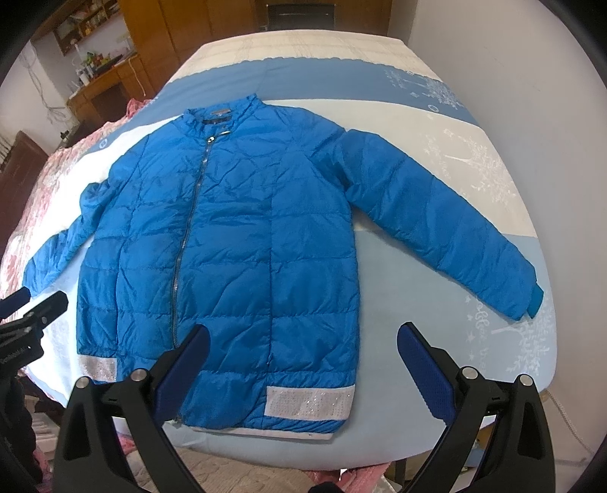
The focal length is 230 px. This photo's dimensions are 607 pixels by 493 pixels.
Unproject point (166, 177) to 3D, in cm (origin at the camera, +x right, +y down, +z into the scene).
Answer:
(-22.8, -13.1, 32.7)

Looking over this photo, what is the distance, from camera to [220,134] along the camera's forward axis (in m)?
0.37

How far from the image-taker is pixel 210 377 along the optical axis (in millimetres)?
217

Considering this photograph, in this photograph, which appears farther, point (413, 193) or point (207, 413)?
point (413, 193)

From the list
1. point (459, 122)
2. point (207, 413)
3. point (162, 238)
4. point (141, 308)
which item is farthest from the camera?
point (459, 122)

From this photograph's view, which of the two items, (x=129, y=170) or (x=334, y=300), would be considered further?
(x=129, y=170)

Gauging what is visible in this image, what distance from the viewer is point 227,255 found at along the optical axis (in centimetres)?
27.0

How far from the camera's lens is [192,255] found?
27.2cm

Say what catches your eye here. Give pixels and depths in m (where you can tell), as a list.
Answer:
- bed (436, 144): 0.369 m
- white wall (531, 76)
- blue quilted jacket (235, 243): 0.276 m

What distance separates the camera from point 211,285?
25.3 centimetres

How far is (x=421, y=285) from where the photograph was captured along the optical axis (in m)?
0.27

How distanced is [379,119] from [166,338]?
0.51 m

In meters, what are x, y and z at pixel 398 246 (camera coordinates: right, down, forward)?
(0.126, -0.012, 0.291)

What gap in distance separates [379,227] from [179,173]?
32.2 centimetres

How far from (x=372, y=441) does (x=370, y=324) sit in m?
0.15

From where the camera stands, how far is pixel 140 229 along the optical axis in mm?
294

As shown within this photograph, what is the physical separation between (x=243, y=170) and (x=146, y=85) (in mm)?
2376

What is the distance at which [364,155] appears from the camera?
290 mm
